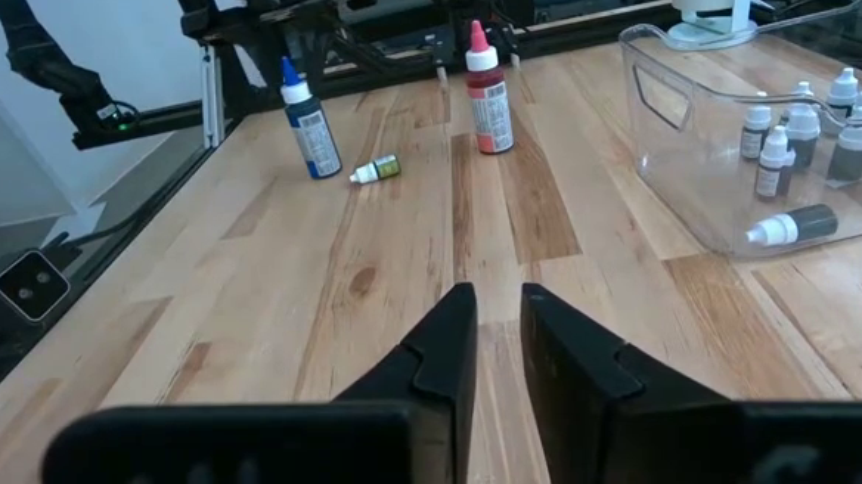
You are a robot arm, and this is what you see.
Q1. Which way to the blue-capped bottle located at [303, 106] from the tool tip, left or right?
A1. left

Q2. Should the TCP slide left or right to align with the small bottle located at [381, 167]?
A2. left

Q3. how far from the red bottle located at [486, 75] are the gripper tips right now
Report lengths in m.
A3. 0.351

Q4. Going 0.2 m along the direction the fingers point: short of the blue-capped bottle located at [303, 106] still?
A4. yes

Q5. What is the forward (approach-axis) distance from the jaw tips to the small bottle located at [381, 167], in m?
A5. 0.353

